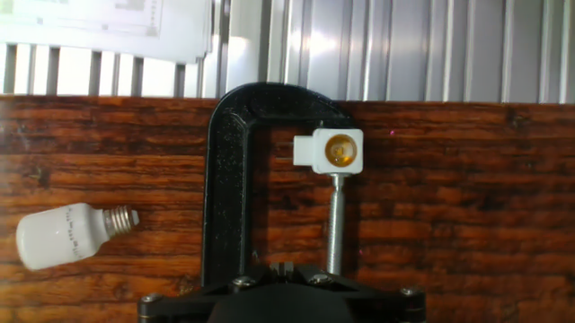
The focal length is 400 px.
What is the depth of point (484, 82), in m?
0.407
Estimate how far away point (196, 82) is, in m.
0.394
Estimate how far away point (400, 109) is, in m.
0.400
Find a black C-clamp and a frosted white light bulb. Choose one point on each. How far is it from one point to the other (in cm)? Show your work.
Black C-clamp: pixel (262, 103), depth ≈ 38.1 cm
Frosted white light bulb: pixel (63, 233), depth ≈ 33.7 cm
Gap in the image plane ≈ 19.8 cm
Depth gap = 38.1 - 33.7 = 4.4 cm
Total distance = √(gap in the image plane² + depth gap²) = √(19.8² + 4.4²) = 20.3 cm
